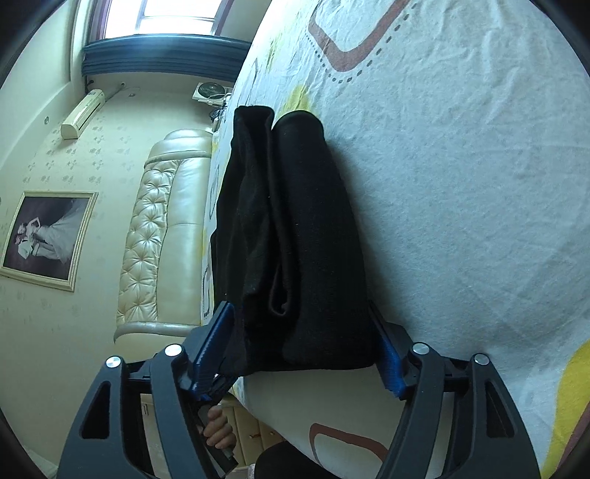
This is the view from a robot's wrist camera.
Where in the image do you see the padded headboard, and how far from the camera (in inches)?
[159, 236], 48.1 inches
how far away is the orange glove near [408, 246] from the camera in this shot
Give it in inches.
I'd need a view that shows the orange glove, and this one doesn't.
